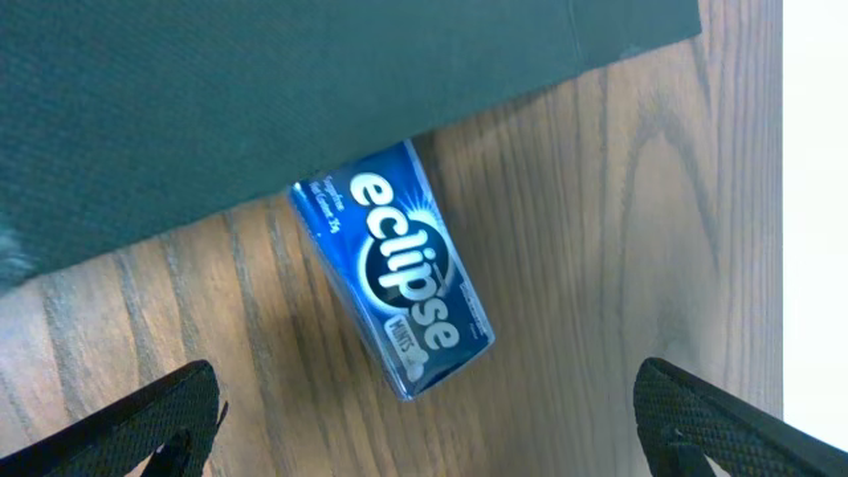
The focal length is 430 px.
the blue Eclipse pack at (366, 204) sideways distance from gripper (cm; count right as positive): -1.5
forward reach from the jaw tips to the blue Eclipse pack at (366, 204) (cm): 4.3
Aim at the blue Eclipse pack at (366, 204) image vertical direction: up
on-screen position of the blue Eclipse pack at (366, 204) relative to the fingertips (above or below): above
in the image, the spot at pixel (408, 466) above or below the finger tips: below
